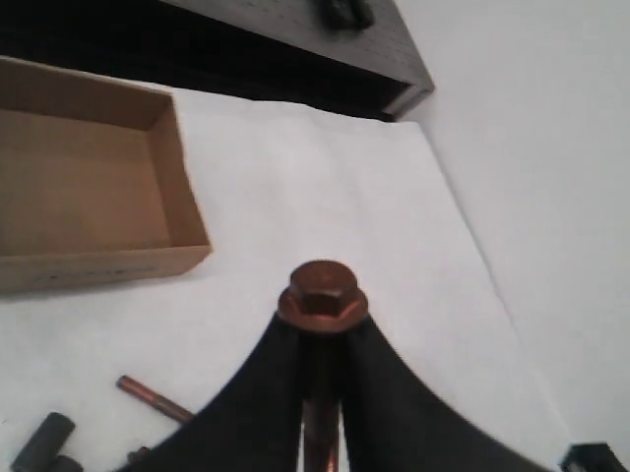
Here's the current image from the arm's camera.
The bolt seen at (324, 293) — depth? In cm, please. Use a full sentence. Answer: The estimated depth of the bolt seen at (324, 293) from the camera is 10.0 cm.
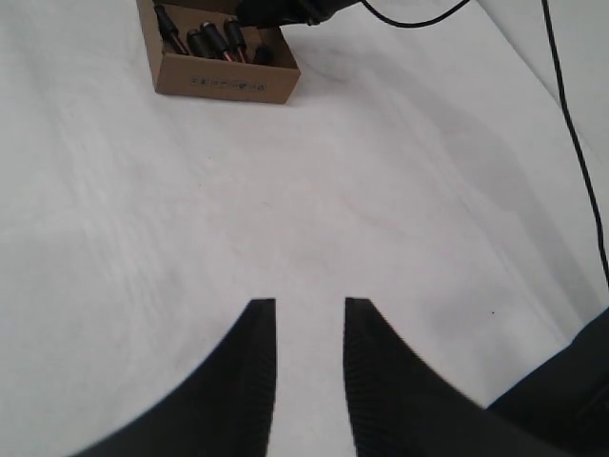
Pixel (383, 49) — depth? In cm, please. Use a full sentence. Answer: The estimated depth of pixel (383, 49) from the camera is 69.5 cm.
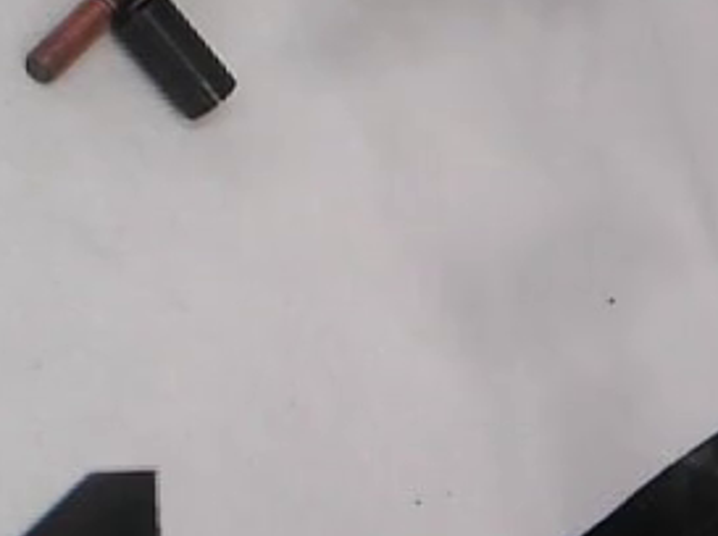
Pixel (143, 447) — depth? In cm, please. Use a full sentence. Answer: The estimated depth of pixel (143, 447) from the camera is 34.6 cm.
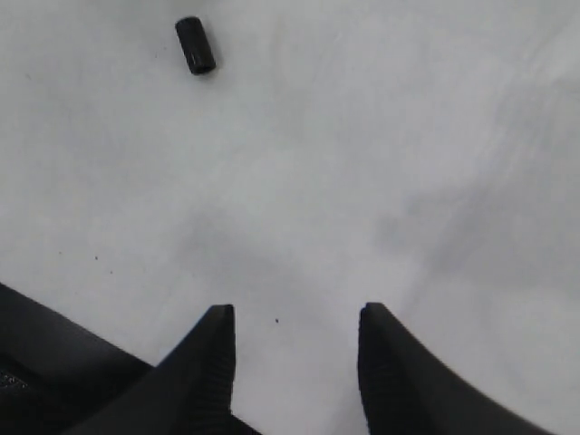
The loose sleeve seen at (195, 45) — depth? In cm, please. Use a full sentence. Answer: The estimated depth of the loose sleeve seen at (195, 45) from the camera is 28.9 cm.
